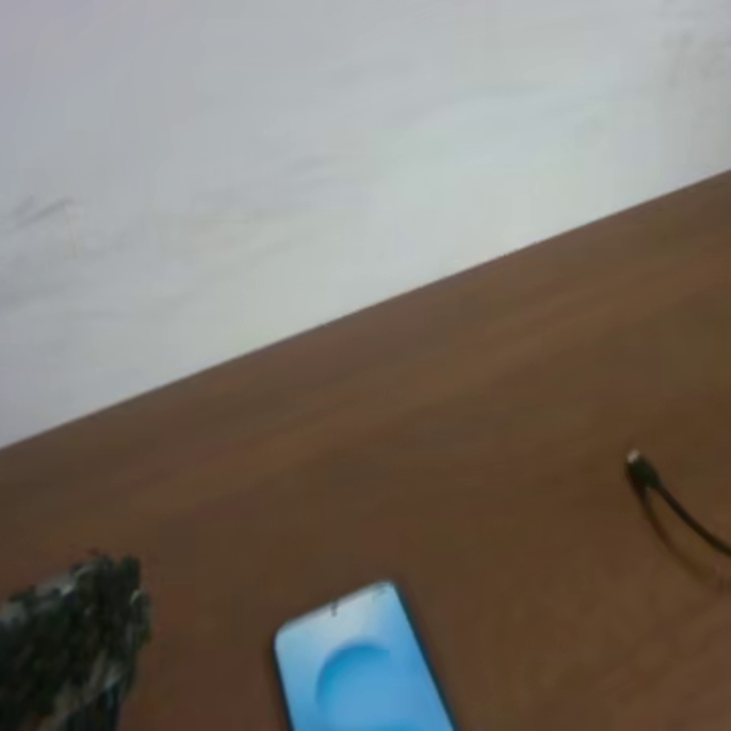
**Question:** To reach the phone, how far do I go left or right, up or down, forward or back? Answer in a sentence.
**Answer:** Go 5.0 centimeters to the left, 22.4 centimeters down and 16.4 centimeters forward.

